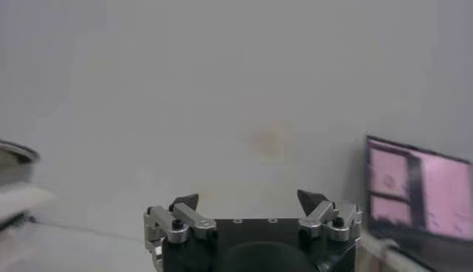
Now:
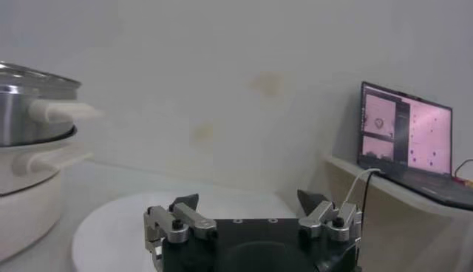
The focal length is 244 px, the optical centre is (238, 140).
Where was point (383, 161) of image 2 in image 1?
[399, 228]
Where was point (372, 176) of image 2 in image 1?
[389, 252]
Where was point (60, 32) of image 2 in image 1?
[46, 94]
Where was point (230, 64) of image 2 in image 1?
[222, 122]
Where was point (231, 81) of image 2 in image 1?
[223, 140]
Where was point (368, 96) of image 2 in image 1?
[373, 151]
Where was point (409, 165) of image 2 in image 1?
[431, 231]
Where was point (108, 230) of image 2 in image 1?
out of view
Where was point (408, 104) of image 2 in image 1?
[419, 159]
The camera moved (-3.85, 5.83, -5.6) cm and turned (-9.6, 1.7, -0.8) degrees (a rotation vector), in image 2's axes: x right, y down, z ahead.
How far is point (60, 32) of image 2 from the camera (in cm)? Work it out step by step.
Same point in image 1: (46, 94)
Lens distortion: small
Corrected for the turn = (46, 94) rotated by (9.6, -1.7, 0.8) degrees = (25, 45)
Shift in x = 25 - 60 = -35 px
Pixels from centre = 25 - 238 = -213 px
Depth = (focal length * move right - pixels from centre * move ahead) / shift = (244 * (-3.85) - (-213) * (-5.6)) / (-35) = (-939.4 - 1192.8) / (-35) = -2132.2 / (-35) = 60.9 cm
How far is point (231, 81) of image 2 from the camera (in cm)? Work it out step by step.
Same point in image 1: (223, 140)
Lens distortion: small
Corrected for the turn = (223, 140) rotated by (9.6, -1.7, 0.8) degrees = (216, 98)
Shift in y = 98 - 81 = 17 px
Pixels from centre = 98 - 140 = -42 px
Depth = (focal length * move down - pixels from centre * move ahead) / shift = (244 * 5.83 - (-42) * (-5.6)) / 17 = (1422.52 - 235.2) / 17 = 1187.32 / 17 = 69.8 cm
